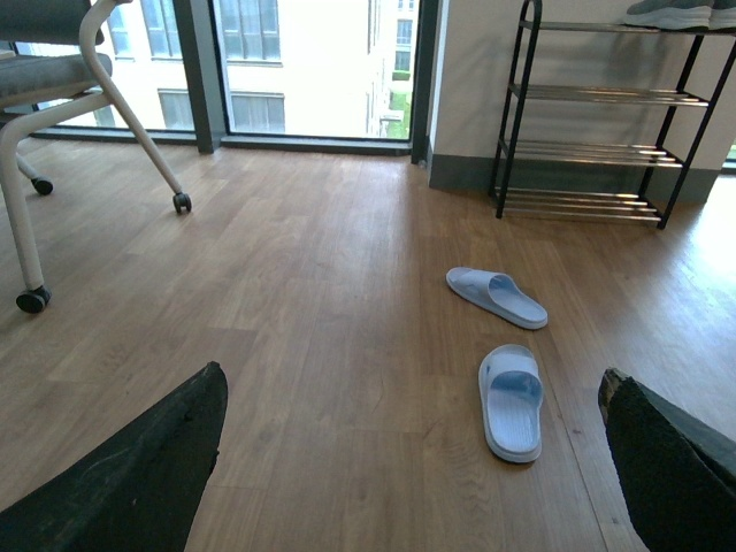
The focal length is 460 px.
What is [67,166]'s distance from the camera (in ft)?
5.551

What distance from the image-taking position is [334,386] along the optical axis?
77.2 cm

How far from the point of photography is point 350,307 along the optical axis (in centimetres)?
96.4

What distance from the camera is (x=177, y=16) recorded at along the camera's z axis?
163.8 cm

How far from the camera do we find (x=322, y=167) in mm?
1729

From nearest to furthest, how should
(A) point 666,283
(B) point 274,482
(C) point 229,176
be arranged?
(B) point 274,482 → (A) point 666,283 → (C) point 229,176

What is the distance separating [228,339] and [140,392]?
17.7cm

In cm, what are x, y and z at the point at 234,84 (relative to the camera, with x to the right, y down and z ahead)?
(-58.7, -87.0, 200.5)

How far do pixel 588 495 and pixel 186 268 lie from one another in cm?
111.0

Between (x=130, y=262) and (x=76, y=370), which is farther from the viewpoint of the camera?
(x=130, y=262)

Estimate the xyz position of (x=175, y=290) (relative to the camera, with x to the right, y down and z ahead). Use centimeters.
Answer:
(-42.3, 1.7, 100.8)

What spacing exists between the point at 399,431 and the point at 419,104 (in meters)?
1.255

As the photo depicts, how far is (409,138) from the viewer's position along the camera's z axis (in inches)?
76.33

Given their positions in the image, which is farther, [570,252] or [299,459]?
[570,252]

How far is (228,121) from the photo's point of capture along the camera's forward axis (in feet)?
6.577

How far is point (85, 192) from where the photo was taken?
4.852 ft

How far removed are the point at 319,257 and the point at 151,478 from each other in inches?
42.78
